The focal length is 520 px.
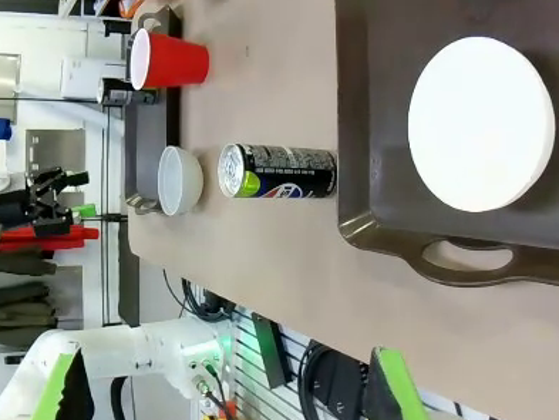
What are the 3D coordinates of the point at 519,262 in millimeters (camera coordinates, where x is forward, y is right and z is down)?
(345, 173, 36)

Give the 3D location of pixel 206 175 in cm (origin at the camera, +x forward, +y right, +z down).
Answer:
(83.6, -11.7, -5.6)

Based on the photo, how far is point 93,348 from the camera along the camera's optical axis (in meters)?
1.036

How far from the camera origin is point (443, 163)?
0.323m

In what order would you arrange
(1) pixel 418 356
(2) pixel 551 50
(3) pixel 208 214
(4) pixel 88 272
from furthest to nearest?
(4) pixel 88 272, (3) pixel 208 214, (1) pixel 418 356, (2) pixel 551 50

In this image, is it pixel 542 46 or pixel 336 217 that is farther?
pixel 336 217

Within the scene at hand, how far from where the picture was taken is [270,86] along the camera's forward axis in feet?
2.145

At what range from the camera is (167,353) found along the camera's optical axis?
1087 millimetres

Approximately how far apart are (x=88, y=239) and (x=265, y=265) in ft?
10.480

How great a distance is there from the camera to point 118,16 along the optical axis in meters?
3.532

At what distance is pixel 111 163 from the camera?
3698 mm

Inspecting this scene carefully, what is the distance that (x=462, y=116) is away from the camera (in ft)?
1.020

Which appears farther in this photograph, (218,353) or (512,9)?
(218,353)

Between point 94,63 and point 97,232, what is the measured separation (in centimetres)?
125.7

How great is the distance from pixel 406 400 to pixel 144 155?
38.46 inches

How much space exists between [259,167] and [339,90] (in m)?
0.111

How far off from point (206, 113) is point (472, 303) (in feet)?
1.851

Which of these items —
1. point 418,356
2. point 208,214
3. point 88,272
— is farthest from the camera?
point 88,272

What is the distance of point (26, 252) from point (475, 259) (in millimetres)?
3568

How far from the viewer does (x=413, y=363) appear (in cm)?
44.9

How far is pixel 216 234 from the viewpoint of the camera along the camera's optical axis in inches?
32.03

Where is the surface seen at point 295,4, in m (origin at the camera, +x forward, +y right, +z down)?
(0.597, 0.024, -0.247)

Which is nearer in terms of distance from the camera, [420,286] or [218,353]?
[420,286]
